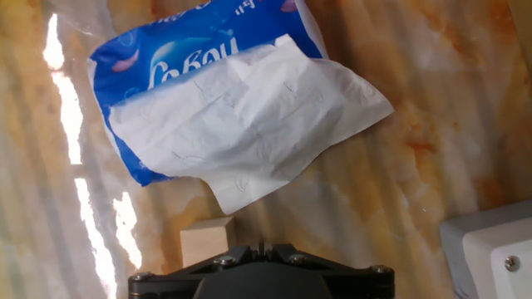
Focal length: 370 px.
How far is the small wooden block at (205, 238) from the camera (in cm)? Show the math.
Physical size: about 3.7 cm
Opposite edges: (181, 248), (234, 228)
Size in the image = sqrt((234 - 181)^2 + (248 - 228)^2) = 57 px
Depth = focal length * physical size / size in the image = 370 * 3.7 / 57 = 24.0 cm
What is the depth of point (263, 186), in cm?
26.4
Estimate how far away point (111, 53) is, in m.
0.241
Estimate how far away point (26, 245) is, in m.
0.281
